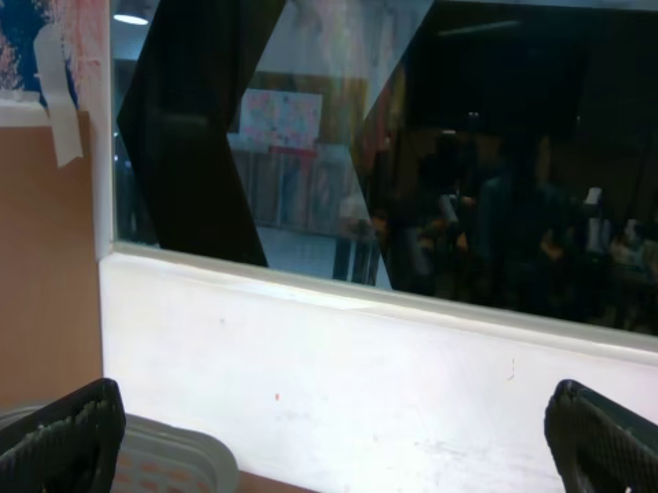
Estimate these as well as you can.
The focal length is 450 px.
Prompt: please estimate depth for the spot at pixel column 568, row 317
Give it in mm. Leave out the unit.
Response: 610

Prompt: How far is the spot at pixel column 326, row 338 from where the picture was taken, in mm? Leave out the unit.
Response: 699

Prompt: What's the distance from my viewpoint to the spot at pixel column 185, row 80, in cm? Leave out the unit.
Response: 64.2

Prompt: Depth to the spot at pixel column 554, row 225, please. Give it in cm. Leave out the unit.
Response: 58.3

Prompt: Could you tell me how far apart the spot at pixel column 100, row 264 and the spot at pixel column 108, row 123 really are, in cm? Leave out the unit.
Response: 23.9

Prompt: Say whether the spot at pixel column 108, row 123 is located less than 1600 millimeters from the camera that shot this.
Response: Yes

